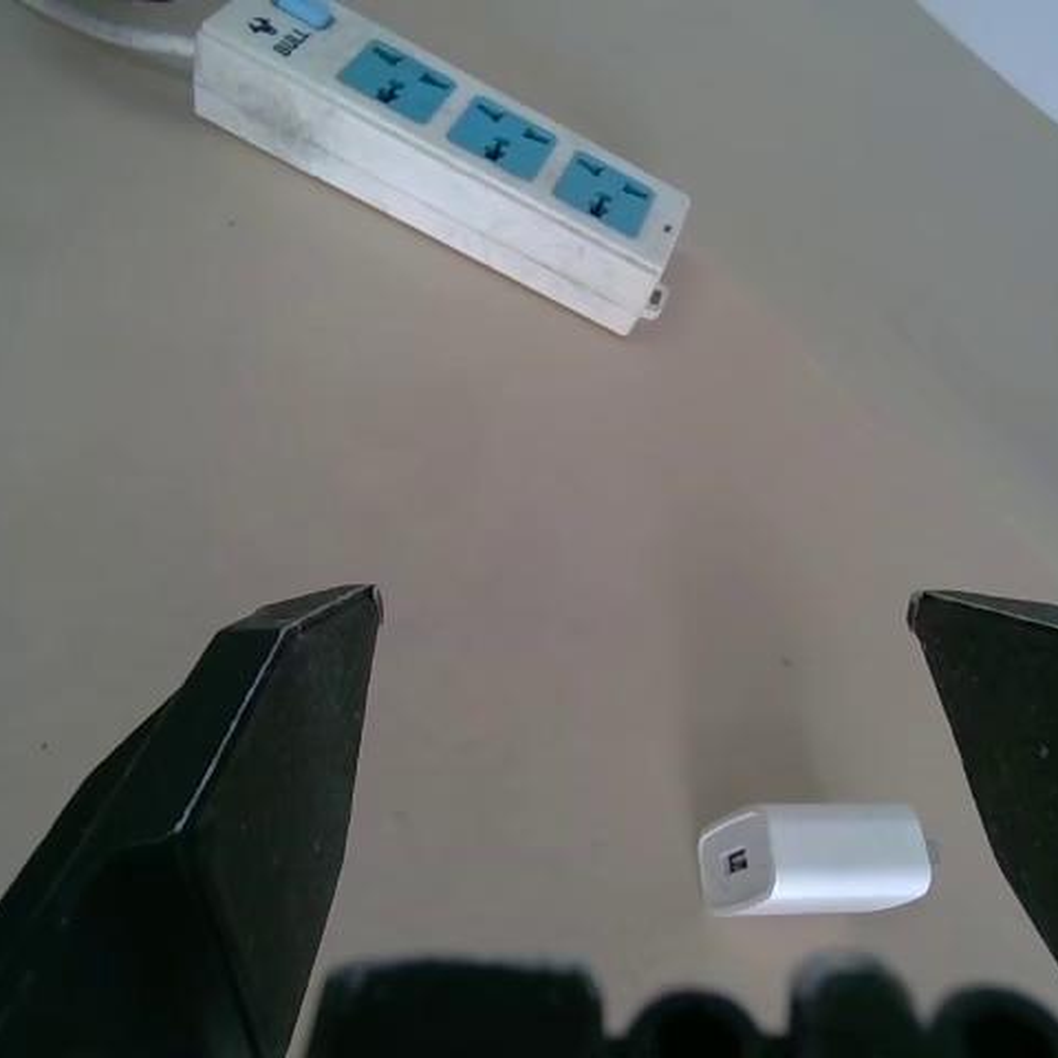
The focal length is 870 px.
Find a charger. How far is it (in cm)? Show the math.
Location: (814, 860)
Edge pixels: (814, 805), (814, 913)
Apparent span = 913 - 805 = 108 px
Actual span ≈ 2.7 cm
Depth = focal length * actual span / apparent span = 870 * 2.7 / 108 = 21.8 cm
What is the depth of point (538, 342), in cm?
32.7
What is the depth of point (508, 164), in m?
0.302
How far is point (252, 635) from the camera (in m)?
0.075
